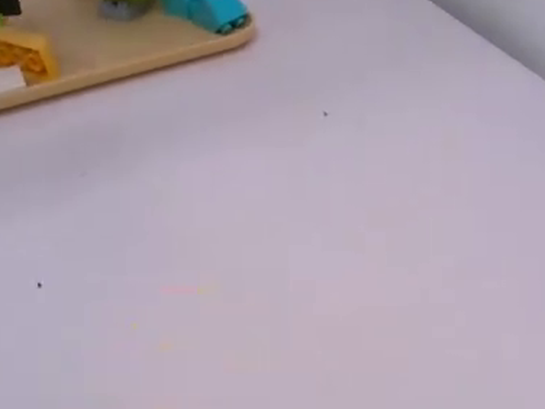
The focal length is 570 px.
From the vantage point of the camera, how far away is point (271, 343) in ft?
0.961

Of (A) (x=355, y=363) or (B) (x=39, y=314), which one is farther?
(B) (x=39, y=314)

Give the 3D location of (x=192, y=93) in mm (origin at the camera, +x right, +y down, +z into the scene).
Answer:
(-62, -86, 471)

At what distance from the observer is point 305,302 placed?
1.017 feet

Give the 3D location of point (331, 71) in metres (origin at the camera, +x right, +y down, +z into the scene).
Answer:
(0.050, -0.109, 0.482)

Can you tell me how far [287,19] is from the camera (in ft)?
1.815

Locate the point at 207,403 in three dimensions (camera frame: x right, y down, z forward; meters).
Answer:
(-0.031, 0.096, 0.271)

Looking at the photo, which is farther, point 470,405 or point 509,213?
point 509,213

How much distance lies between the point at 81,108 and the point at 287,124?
0.530 feet

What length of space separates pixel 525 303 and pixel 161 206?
0.230 m

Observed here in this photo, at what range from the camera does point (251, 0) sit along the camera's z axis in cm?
58.7

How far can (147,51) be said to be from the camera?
0.518 m

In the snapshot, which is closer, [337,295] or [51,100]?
[337,295]

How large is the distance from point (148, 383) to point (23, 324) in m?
0.083

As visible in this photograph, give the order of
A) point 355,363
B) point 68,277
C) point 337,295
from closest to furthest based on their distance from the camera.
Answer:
point 355,363
point 337,295
point 68,277

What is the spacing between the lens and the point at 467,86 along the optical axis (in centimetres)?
45.5

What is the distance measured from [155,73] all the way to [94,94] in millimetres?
52

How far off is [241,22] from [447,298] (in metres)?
0.337

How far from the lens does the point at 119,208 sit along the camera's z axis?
37.9 cm

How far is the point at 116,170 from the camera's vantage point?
406 mm

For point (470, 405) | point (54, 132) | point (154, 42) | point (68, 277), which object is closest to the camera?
point (470, 405)

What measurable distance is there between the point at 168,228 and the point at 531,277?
0.219m

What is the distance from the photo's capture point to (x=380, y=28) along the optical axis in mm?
532
